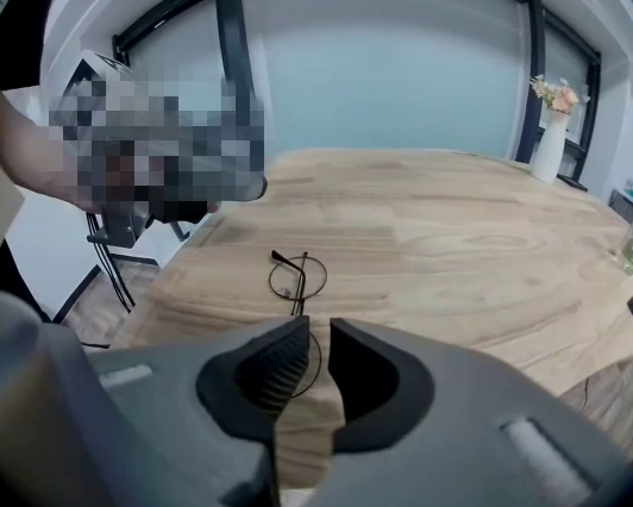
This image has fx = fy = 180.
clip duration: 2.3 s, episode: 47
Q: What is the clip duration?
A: 2.3 s
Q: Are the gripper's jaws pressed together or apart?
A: The jaws are apart, with a gap between them.
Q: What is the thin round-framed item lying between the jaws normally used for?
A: It is a pair of glasses, normally worn over the eyes to help someone see.
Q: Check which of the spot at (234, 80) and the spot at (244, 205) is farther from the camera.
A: The spot at (234, 80).
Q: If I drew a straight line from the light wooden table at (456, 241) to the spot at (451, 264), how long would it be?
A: Roughly 4.7cm.
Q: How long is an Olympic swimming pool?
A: 50 metres
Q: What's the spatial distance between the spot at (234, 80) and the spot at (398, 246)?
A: Roughly 104.9cm.
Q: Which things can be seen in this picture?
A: Wooden table, glasses, white vase with flowers, gripper jaws, part of a person's arm
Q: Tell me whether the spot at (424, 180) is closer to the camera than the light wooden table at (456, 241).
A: No.
